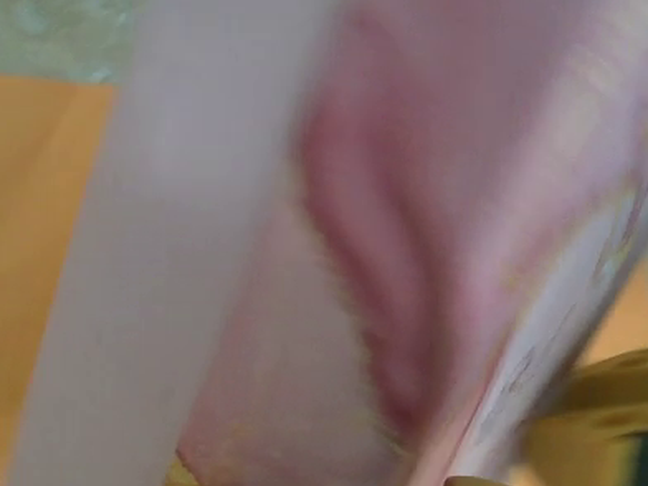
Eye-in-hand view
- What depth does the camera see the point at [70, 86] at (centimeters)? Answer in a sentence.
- The distance from the camera to the point at [70, 86] is 22.4 cm.
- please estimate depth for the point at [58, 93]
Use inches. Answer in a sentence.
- The point at [58, 93] sits 8.7 in from the camera.
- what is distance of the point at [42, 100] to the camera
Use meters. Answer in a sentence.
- The depth of the point at [42, 100] is 0.218 m.
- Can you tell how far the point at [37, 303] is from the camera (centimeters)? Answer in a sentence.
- The point at [37, 303] lies at roughly 20.4 cm from the camera.
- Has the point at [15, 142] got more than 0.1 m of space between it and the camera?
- Yes
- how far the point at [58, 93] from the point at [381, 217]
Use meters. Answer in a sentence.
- Measured in 3D, the distance from the point at [58, 93] to the point at [381, 217] is 0.164 m.
